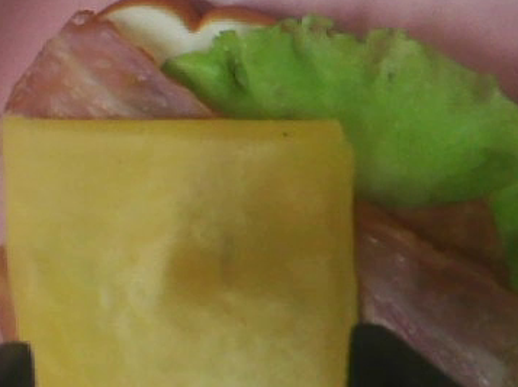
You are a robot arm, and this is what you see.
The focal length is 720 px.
Input: Coming at the lettuce leaf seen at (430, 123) from the same side as the bacon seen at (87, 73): is that the right or left in the camera image?
Output: Left.
Input: In the camera's view, would moving the gripper a little to the left bring it sideways nearer to the lettuce leaf?
Output: No.
